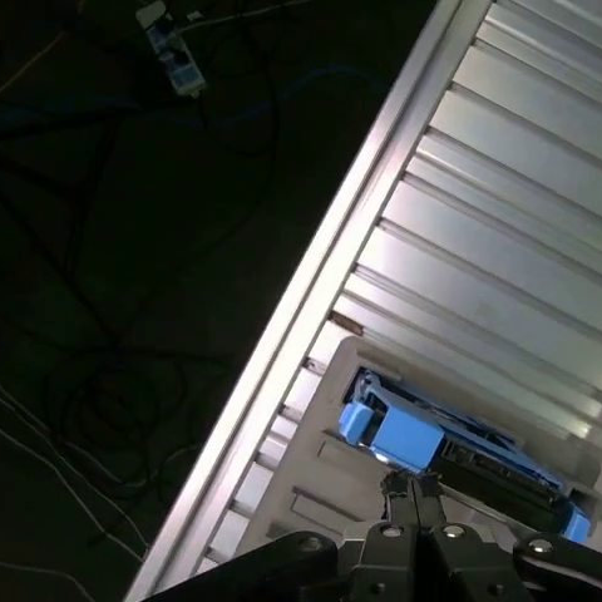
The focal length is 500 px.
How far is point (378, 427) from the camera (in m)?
0.216
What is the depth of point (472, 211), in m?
0.379
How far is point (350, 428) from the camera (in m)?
0.210
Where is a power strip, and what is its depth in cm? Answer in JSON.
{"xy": [173, 55], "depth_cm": 118.1}
